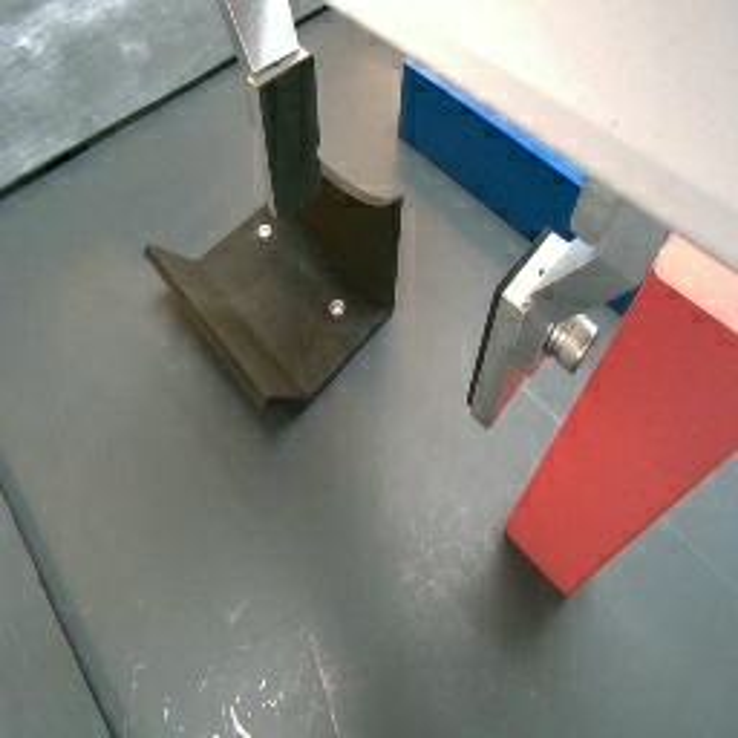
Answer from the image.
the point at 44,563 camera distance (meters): 0.233
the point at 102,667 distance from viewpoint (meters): 0.213
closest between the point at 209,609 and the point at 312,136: point at 312,136
